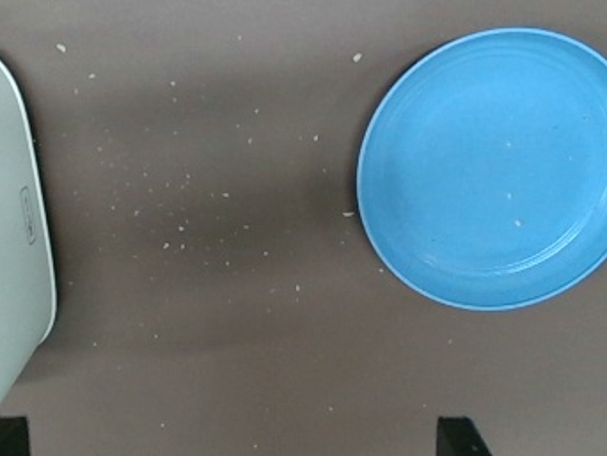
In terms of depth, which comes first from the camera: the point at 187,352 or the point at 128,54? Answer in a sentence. The point at 128,54 is closest.
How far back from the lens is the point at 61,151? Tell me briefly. Depth: 46.9 cm.
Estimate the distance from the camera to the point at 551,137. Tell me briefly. Roughly 47.8 cm from the viewpoint.
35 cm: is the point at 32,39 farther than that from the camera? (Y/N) Y.
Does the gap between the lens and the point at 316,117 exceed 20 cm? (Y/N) Y.
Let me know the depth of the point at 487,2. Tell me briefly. About 44.9 cm.
